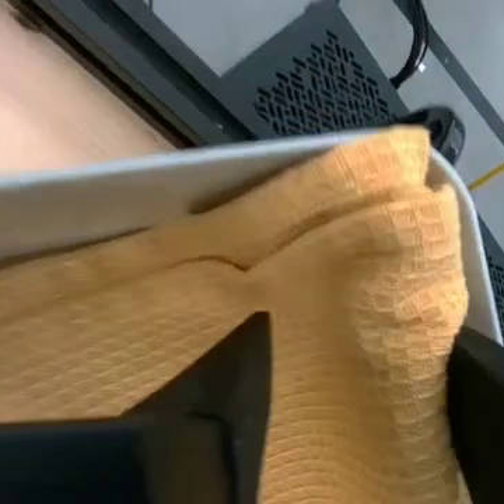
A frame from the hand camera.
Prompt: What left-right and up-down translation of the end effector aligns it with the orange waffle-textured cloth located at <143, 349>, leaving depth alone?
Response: Translate 5.7 centimetres left and 1.1 centimetres down.

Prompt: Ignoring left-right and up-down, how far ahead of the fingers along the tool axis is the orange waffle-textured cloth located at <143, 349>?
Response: 1.0 centimetres along the approach axis.

